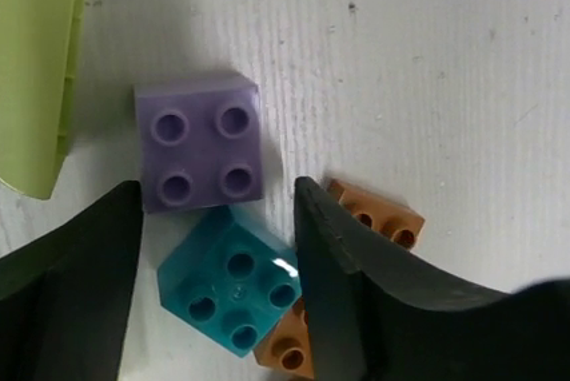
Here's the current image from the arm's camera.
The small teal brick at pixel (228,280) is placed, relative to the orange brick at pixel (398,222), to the left in this shot.
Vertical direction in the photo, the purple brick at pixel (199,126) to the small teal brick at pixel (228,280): down.
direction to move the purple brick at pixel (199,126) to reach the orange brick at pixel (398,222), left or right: right
